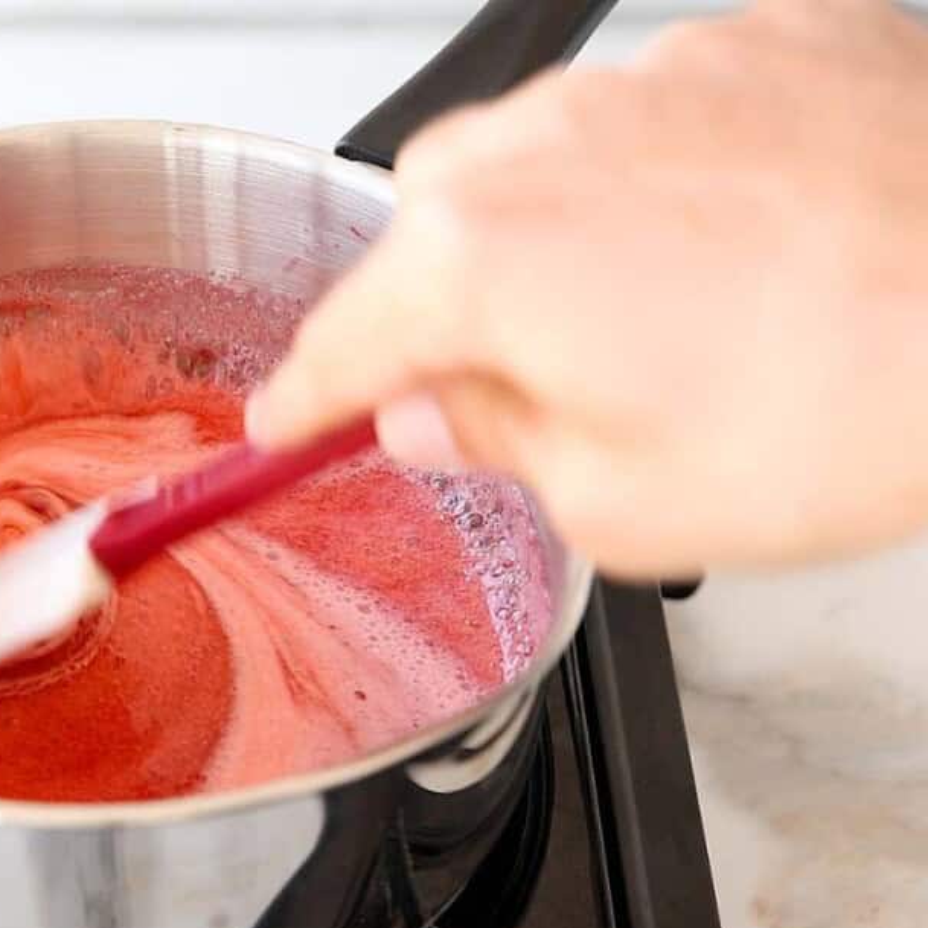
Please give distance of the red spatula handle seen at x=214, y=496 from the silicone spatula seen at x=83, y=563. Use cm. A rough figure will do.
4 cm
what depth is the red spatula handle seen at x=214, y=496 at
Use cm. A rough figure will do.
46 cm
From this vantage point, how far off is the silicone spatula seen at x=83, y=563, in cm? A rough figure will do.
50 cm
